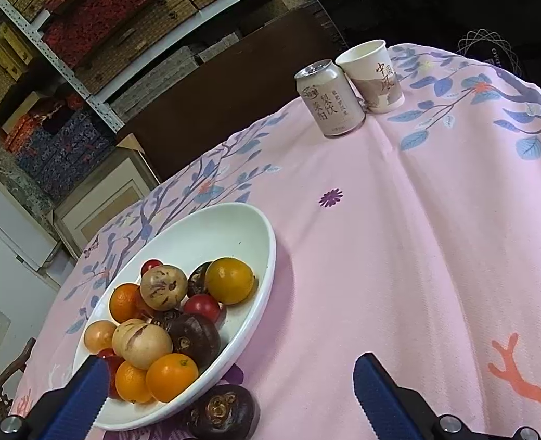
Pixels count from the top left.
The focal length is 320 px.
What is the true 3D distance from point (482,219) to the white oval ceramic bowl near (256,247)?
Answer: That's roughly 0.189 m.
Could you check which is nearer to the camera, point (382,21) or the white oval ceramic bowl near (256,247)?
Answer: The white oval ceramic bowl near (256,247), it seems.
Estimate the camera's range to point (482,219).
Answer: 0.186 m.
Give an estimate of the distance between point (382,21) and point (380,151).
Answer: Close to 0.901 m.
